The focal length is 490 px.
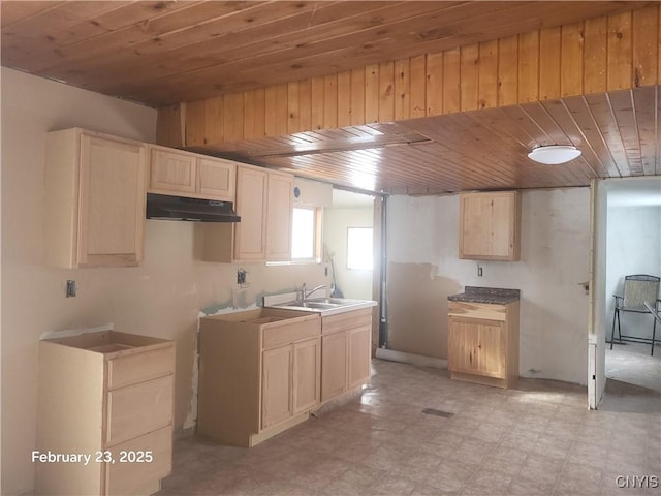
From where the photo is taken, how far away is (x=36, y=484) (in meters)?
2.69

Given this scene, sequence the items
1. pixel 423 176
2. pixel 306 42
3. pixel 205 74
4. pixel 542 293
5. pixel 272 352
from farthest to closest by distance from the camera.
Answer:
pixel 542 293 → pixel 423 176 → pixel 272 352 → pixel 205 74 → pixel 306 42

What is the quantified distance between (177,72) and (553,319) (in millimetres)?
4519

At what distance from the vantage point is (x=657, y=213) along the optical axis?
7375 mm

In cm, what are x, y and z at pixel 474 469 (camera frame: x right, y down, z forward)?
(94, 144, 317)

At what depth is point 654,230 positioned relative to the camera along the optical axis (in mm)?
7332

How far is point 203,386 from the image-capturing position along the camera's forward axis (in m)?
3.71

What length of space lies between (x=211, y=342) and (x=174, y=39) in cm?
224

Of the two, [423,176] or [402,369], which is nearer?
[423,176]

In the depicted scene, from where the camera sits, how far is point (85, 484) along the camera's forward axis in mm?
2502

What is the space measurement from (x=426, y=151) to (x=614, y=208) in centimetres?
567

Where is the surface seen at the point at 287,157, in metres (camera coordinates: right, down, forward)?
(-0.32, -0.67, 3.60)

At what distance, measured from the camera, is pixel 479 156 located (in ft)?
11.5

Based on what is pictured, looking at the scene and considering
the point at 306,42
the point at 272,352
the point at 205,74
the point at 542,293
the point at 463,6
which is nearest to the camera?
the point at 463,6

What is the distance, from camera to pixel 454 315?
522cm

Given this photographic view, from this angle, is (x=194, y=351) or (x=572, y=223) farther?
(x=572, y=223)

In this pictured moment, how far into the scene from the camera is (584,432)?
3.79 meters

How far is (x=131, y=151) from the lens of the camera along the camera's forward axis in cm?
282

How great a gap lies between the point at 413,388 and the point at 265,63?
144 inches

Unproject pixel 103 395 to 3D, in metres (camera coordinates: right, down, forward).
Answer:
(-1.14, 0.74, 2.44)

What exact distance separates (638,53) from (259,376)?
2851 millimetres

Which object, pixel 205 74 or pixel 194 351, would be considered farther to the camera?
pixel 194 351

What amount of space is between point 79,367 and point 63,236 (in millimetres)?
700
